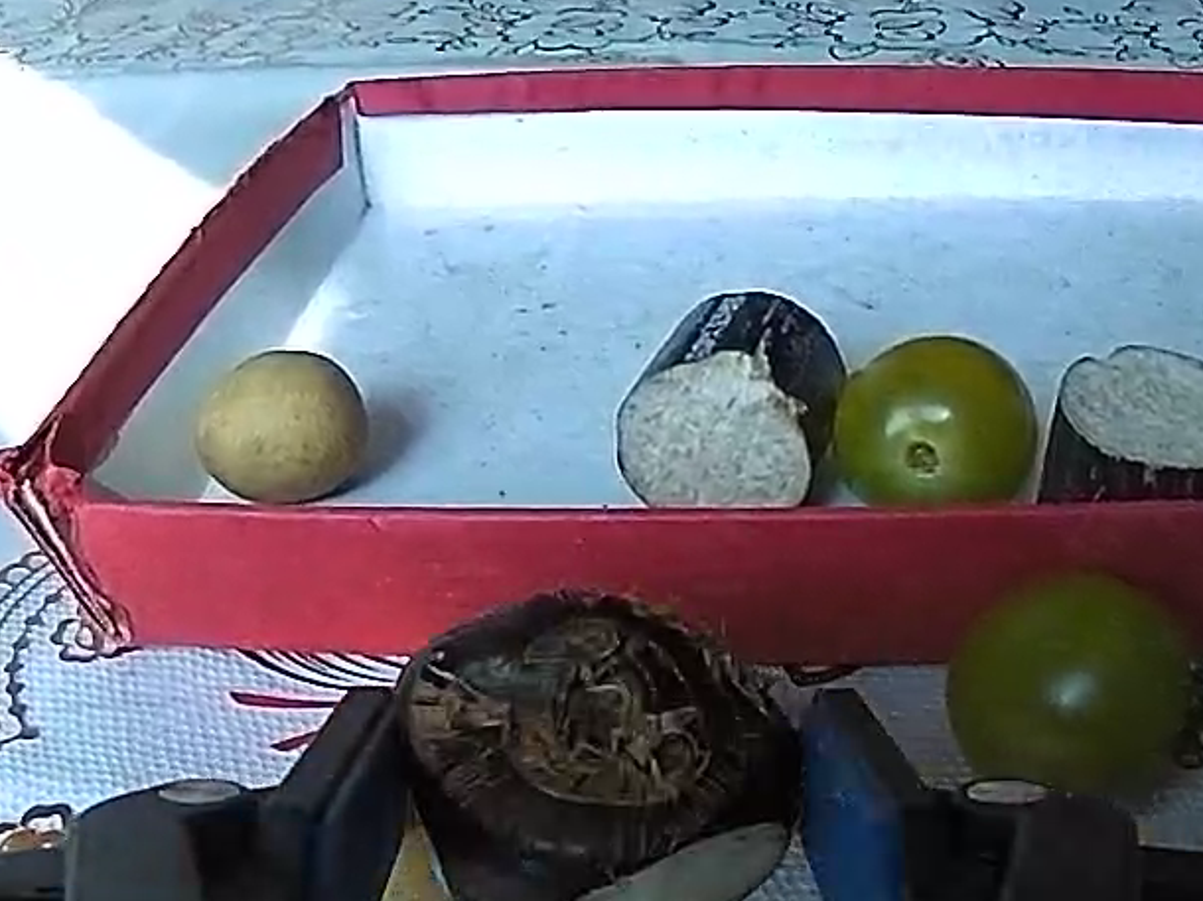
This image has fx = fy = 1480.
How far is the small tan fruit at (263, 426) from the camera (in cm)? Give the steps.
Real size ≈ 3.0 cm
Opposite edges: (194, 426), (365, 426)
Size in pixels = 365 − 194 = 171 px
Depth = focal length × real size ÷ size in pixels = 1480 × 3.0 ÷ 171 = 26.0 cm
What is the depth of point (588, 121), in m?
0.369
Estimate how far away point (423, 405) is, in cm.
29.5
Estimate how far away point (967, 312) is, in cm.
31.6
